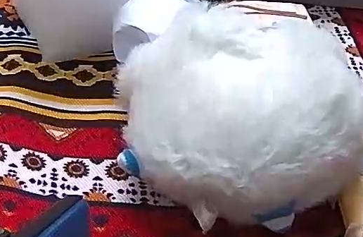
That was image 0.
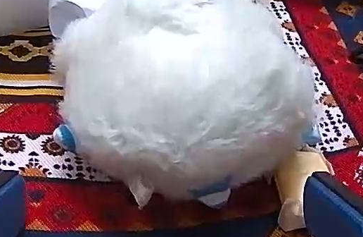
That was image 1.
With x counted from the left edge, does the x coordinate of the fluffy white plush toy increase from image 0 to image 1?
no
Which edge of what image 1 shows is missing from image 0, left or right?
right
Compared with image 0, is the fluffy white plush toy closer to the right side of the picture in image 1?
no
